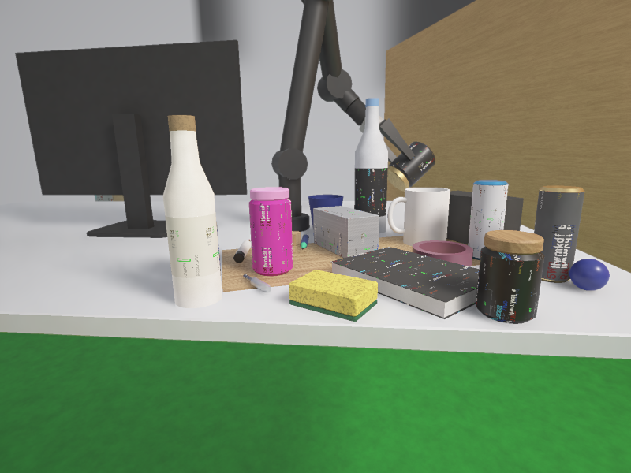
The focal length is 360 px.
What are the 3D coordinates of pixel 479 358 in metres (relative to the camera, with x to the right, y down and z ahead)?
(0.901, 0.668, 1.961)

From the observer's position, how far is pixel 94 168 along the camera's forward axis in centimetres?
89.3

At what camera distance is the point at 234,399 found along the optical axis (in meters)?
1.67

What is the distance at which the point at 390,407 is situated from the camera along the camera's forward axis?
159.3 cm

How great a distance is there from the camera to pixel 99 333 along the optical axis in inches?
17.16

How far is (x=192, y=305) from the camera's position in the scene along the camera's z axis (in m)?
0.45

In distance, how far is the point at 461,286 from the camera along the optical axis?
1.452 ft

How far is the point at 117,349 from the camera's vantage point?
211.0 cm

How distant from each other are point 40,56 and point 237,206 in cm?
66.0

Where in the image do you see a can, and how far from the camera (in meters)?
(558, 229), 0.491 meters

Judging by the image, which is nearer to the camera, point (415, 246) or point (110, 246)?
point (415, 246)

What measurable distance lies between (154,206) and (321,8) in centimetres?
90.2

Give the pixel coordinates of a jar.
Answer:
[270, 231]

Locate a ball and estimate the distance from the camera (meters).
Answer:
[589, 274], 0.463 meters

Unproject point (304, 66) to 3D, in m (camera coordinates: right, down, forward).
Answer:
(-0.024, -0.382, 0.804)

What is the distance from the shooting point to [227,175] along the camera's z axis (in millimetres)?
854

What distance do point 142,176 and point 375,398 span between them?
1.38 metres

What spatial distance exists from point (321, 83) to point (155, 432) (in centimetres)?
148.6

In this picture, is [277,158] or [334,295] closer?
[334,295]

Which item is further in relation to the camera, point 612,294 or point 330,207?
point 330,207
